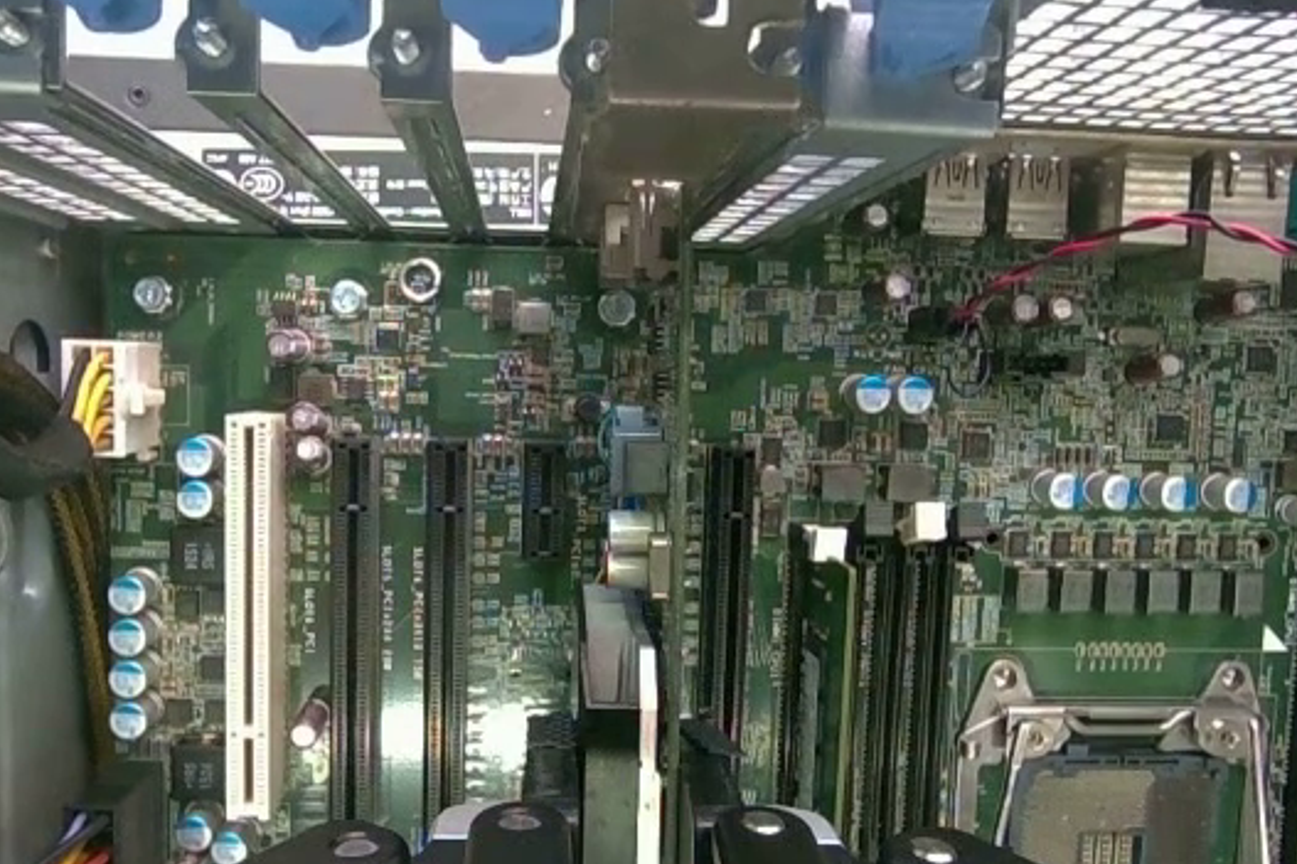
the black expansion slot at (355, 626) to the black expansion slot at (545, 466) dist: 5.5cm
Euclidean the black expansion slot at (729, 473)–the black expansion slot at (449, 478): 6.1cm
